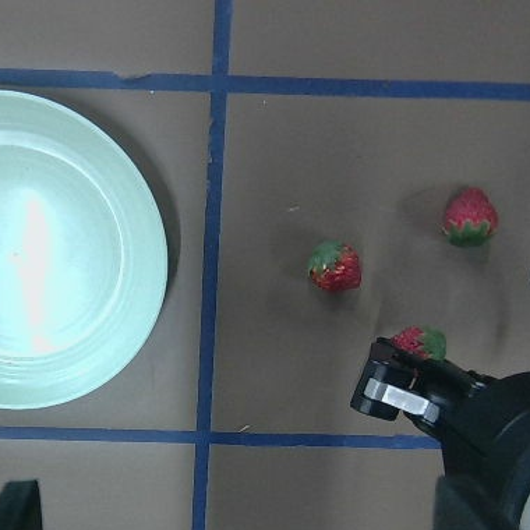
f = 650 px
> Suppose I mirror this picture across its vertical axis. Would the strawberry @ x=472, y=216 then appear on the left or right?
left
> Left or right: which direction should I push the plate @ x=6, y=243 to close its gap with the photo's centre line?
right
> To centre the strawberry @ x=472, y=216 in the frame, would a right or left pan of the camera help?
right
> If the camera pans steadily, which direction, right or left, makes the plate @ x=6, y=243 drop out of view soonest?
right
